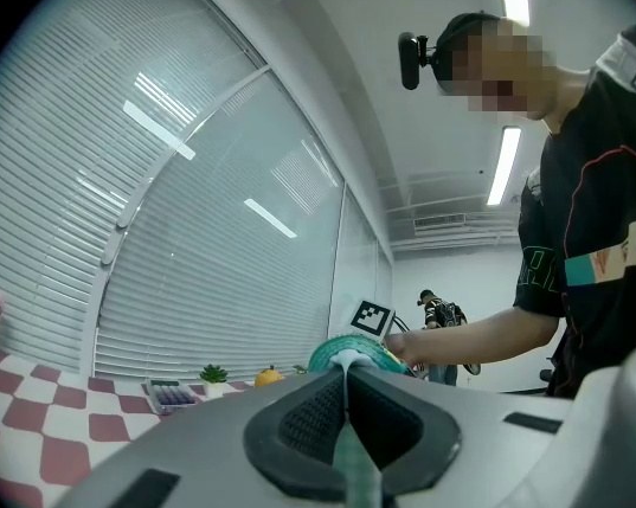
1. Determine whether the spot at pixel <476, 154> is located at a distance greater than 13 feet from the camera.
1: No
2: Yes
1
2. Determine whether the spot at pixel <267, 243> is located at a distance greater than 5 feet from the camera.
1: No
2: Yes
1
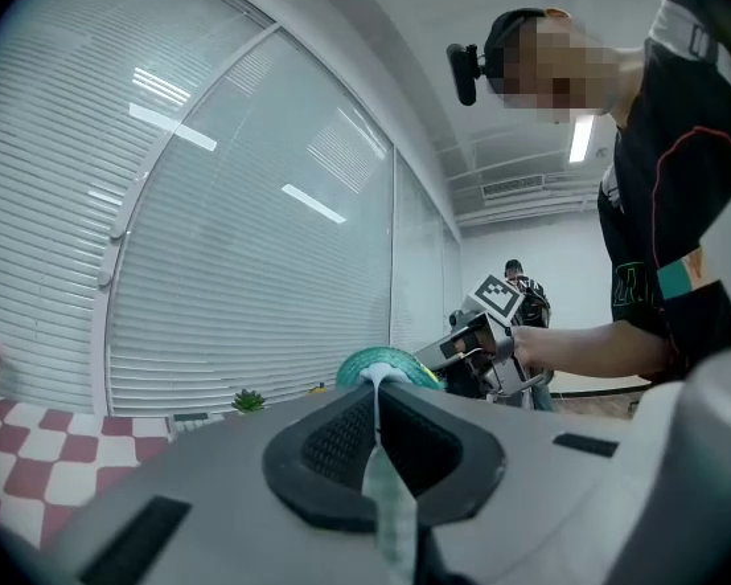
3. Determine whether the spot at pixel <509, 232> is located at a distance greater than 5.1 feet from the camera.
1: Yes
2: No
1
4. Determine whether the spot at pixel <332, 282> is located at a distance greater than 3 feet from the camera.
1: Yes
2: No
2
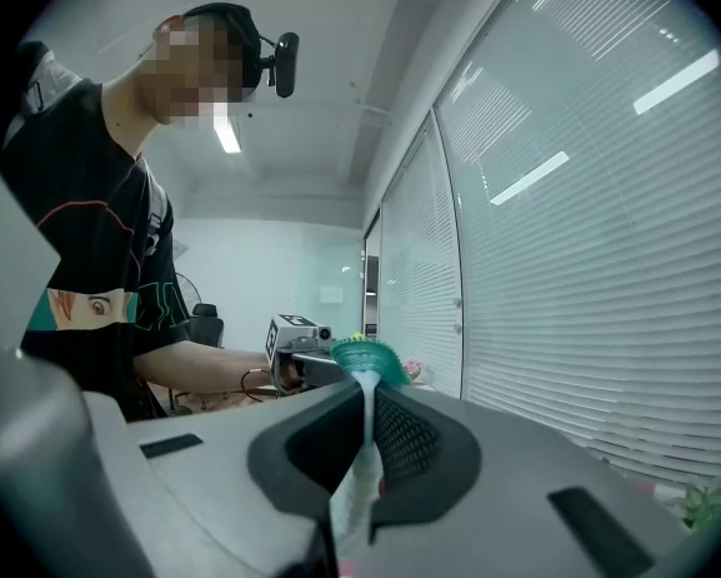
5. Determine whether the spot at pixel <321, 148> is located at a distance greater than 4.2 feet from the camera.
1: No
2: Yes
2
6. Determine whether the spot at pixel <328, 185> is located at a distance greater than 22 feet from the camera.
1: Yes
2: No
2
